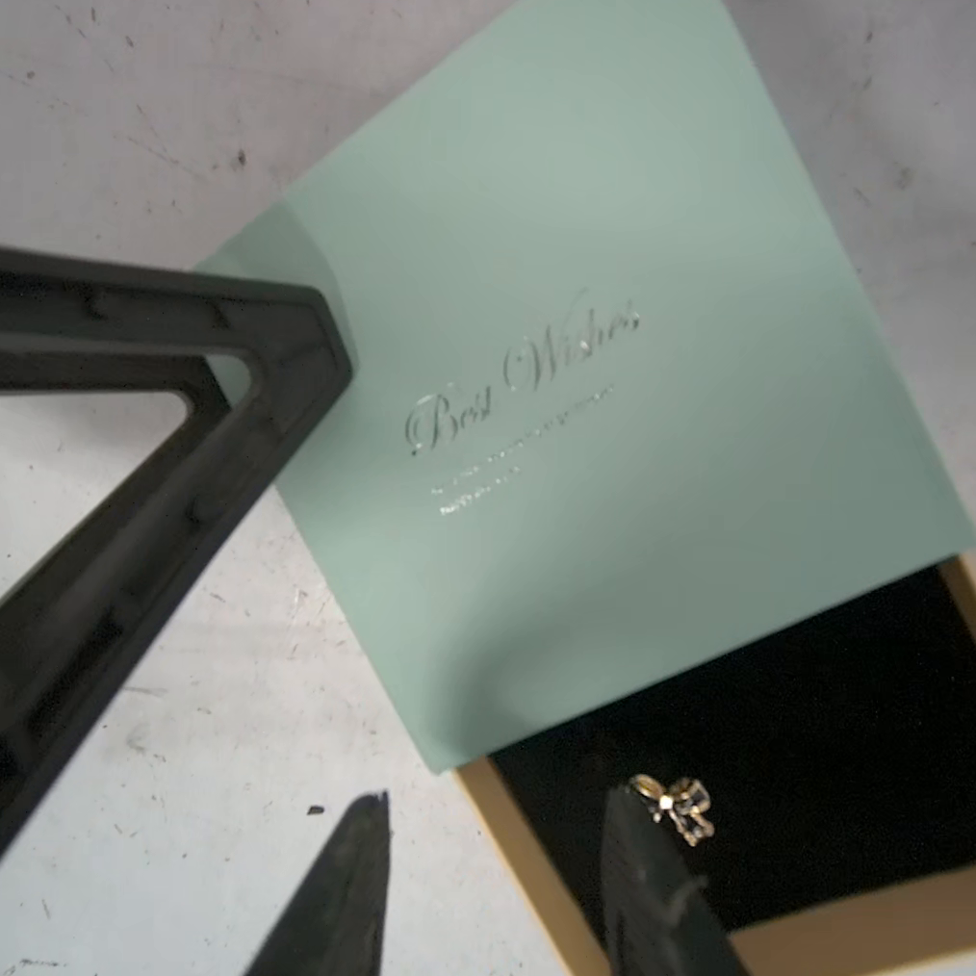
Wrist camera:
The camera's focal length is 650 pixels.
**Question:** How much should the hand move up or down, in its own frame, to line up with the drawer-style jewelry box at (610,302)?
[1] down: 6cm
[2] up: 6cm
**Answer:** [2]

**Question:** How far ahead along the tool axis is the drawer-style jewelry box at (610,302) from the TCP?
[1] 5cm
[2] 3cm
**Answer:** [2]

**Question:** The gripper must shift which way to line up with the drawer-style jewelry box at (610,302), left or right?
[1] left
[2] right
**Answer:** [2]

